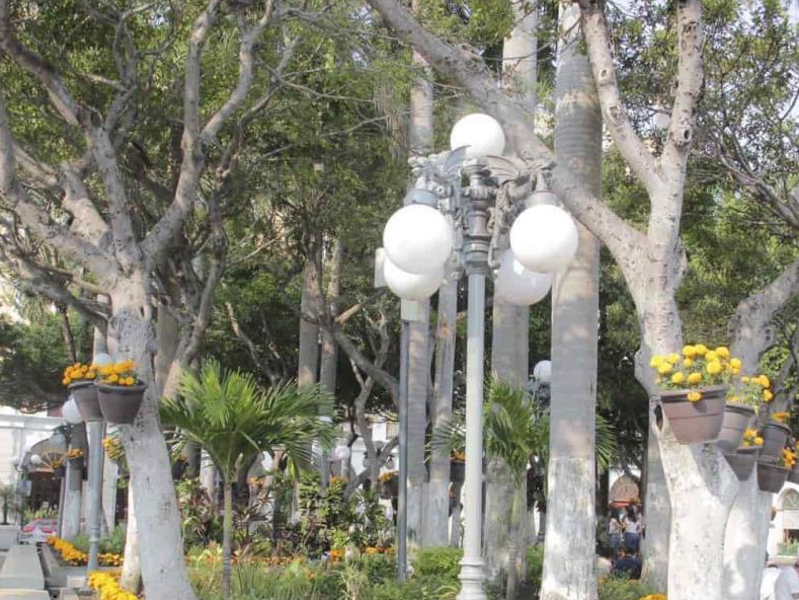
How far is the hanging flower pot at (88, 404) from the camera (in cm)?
937.5
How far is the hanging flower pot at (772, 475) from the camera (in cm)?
1049.2
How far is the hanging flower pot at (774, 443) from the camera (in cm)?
948.4
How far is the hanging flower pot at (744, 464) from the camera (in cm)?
797.3
